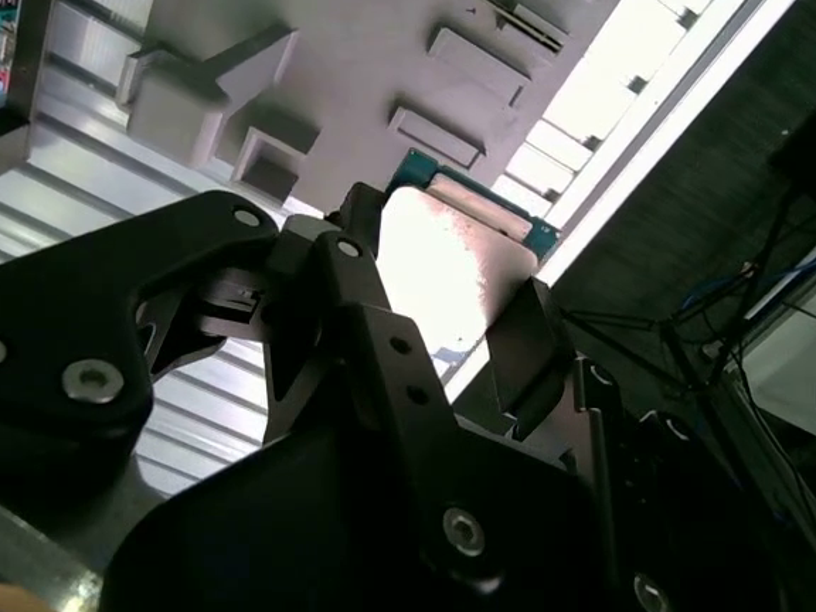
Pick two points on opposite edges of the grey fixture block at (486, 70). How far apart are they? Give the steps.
Real span ≈ 5.4 cm
Opposite edges: (435, 38), (520, 91)
Span in pixels = √((520 - 435)² + (91 - 38)²) = 100 px
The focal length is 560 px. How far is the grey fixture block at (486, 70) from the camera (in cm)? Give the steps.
Depth = focal length × real span / span in pixels = 560 × 5.4 / 100 = 30.2 cm
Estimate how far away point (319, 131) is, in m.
0.336
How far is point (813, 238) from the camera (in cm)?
119.9
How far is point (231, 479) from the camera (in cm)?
6.6
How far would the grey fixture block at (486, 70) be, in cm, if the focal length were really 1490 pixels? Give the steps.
Depth = focal length × real span / span in pixels = 1490 × 5.4 / 100 = 80.5 cm
